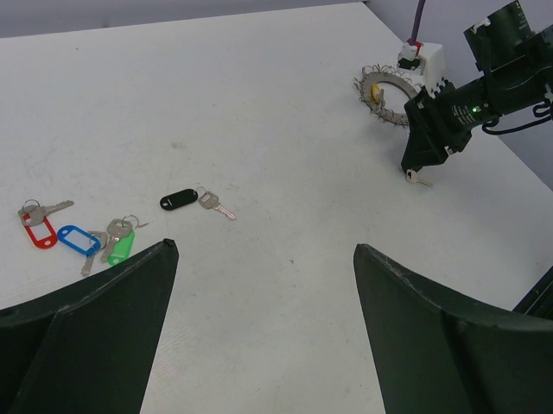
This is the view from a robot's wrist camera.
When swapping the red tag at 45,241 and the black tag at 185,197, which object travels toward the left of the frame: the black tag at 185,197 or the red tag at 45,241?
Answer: The black tag.
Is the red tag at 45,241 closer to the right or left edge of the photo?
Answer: Left.
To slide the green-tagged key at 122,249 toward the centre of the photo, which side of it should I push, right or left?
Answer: Left.
